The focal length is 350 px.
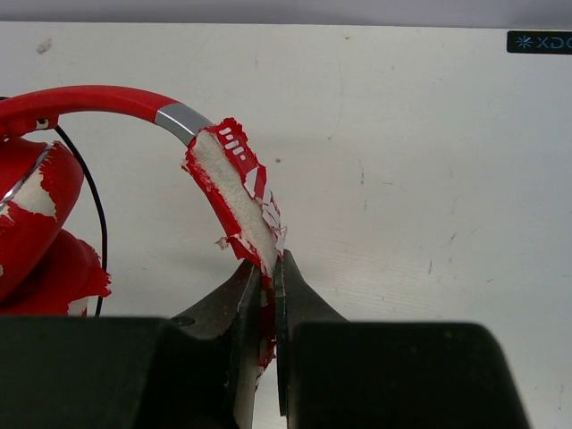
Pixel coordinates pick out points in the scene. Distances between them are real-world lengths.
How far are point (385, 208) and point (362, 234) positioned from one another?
0.043m

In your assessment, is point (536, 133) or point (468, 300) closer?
point (468, 300)

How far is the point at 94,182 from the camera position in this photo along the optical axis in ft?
1.661

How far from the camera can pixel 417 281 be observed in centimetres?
39.7

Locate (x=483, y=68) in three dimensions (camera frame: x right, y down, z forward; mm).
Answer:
(253, -195, 446)

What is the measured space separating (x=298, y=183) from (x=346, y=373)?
42.4cm

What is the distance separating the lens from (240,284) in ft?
0.337

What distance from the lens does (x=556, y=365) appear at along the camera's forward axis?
0.355m

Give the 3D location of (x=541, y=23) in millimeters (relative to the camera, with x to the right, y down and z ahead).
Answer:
(326, -251, 443)

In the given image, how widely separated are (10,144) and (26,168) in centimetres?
1.2

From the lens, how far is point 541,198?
0.395 m

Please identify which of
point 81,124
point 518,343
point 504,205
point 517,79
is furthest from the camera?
point 81,124

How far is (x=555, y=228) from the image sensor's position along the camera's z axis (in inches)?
15.18

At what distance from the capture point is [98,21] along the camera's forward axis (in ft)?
1.920

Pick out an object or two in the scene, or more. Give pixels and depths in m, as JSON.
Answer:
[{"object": "dark label", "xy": [541, 42], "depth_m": 0.440}]

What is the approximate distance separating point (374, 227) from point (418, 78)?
21.0 cm

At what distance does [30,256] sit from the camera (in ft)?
0.441

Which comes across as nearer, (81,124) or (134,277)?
(134,277)
